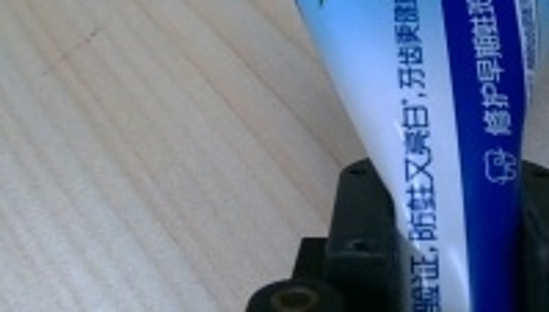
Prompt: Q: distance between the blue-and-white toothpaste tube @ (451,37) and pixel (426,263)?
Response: 3.1 centimetres

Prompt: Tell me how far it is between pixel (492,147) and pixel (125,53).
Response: 10.7 centimetres

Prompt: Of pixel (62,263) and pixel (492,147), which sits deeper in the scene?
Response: pixel (62,263)

